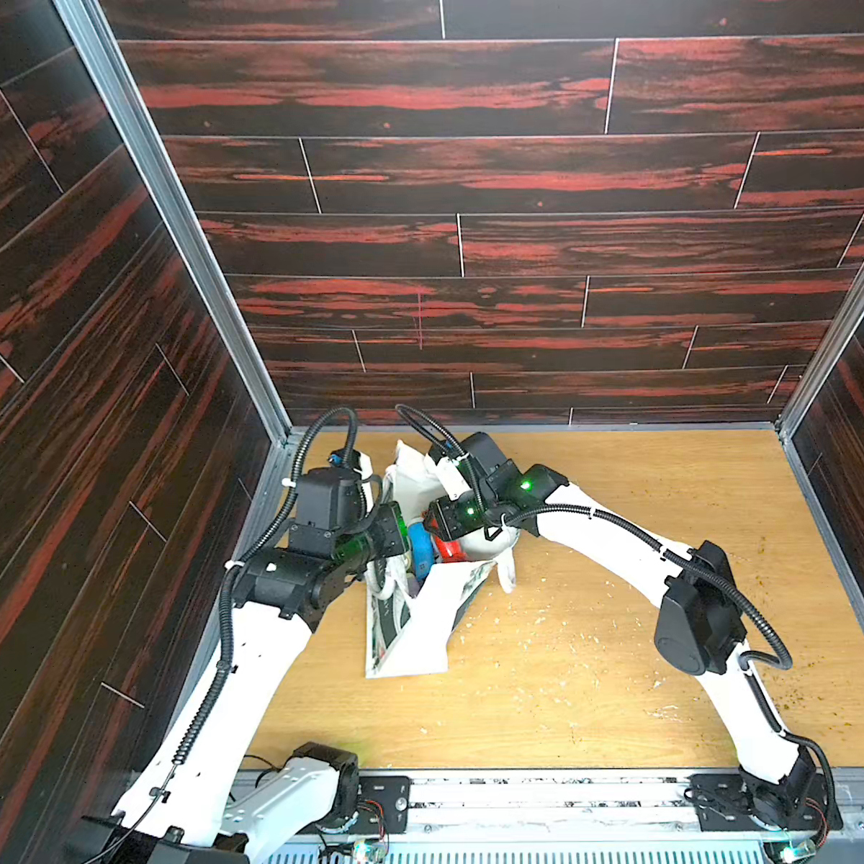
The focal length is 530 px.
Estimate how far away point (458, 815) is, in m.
0.75
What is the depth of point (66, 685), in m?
0.66
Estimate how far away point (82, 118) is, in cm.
70.1
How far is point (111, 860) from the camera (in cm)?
39.8
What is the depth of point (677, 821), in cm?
73.5
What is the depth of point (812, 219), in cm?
88.0
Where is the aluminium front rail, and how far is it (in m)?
(487, 813), 0.753 m
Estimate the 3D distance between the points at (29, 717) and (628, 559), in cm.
70.5
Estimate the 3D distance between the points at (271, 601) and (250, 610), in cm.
1.9
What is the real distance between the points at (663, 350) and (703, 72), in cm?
45.9
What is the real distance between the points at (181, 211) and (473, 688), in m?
0.90
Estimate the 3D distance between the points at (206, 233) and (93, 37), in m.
0.27
